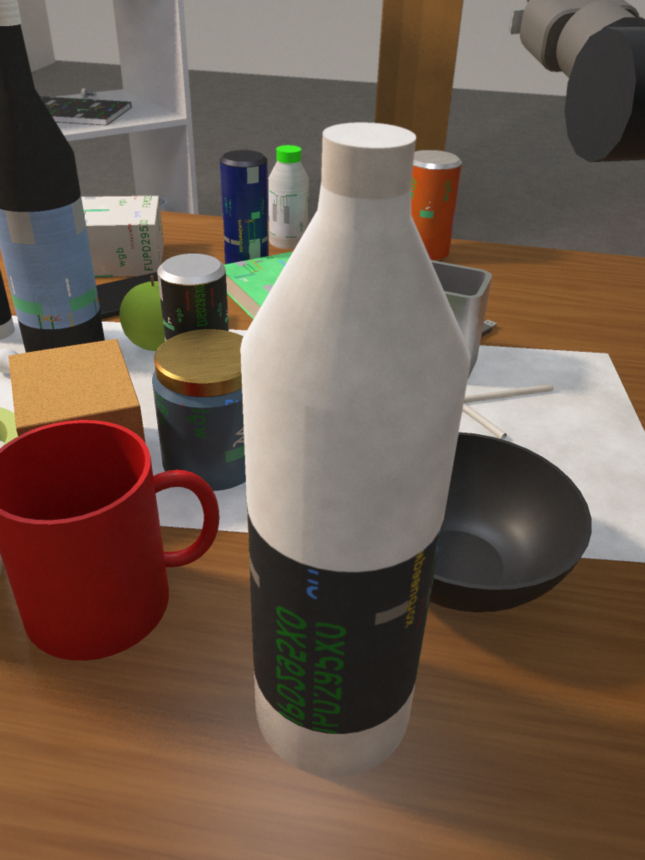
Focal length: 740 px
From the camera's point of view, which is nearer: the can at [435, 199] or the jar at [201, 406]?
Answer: jar
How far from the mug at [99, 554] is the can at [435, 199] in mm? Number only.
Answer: 640
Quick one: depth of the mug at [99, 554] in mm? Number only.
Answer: 394
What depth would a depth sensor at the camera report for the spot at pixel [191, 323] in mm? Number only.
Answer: 577
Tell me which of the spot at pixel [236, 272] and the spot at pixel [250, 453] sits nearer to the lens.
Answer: spot at pixel [250, 453]
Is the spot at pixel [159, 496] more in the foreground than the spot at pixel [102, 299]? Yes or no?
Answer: yes
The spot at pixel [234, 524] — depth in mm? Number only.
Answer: 535
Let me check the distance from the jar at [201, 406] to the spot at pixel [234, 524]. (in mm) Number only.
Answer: 91
